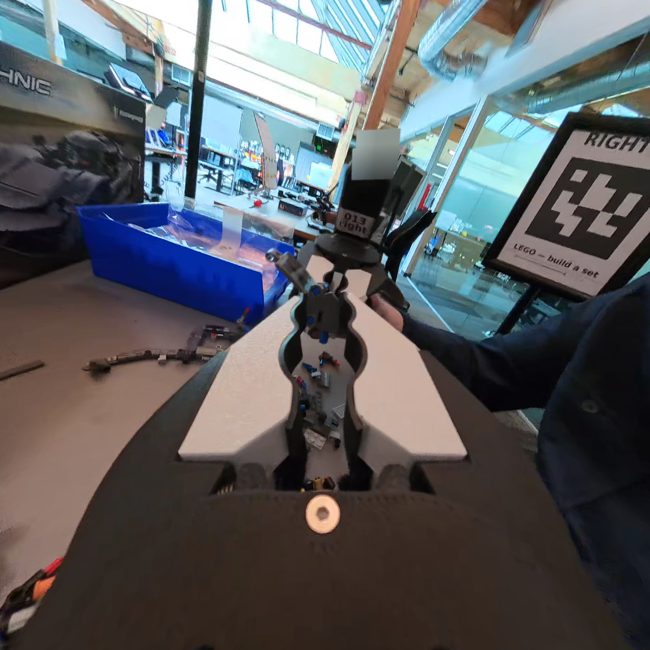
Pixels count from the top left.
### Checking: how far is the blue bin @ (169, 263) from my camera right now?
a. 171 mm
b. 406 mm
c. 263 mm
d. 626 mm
b

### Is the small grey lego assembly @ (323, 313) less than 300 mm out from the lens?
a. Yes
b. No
a

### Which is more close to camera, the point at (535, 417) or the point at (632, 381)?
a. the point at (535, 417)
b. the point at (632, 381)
b

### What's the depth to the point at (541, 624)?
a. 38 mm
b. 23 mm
a

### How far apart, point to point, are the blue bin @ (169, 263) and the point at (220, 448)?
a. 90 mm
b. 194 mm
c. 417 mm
c

